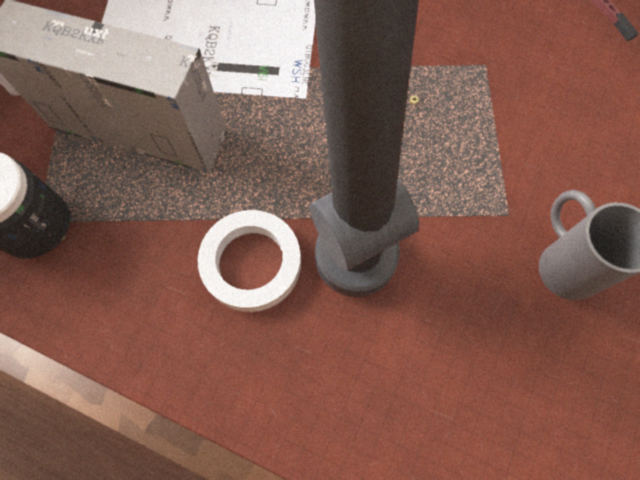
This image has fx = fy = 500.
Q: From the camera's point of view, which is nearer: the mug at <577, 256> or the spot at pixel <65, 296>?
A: mug at <577, 256>
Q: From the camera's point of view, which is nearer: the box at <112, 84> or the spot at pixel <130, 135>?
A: box at <112, 84>
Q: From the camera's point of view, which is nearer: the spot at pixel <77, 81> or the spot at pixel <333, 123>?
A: spot at pixel <333, 123>
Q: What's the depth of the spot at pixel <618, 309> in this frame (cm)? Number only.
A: 56.3
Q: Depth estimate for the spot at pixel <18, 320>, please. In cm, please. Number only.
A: 56.3
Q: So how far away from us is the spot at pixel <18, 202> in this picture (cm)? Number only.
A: 50.4
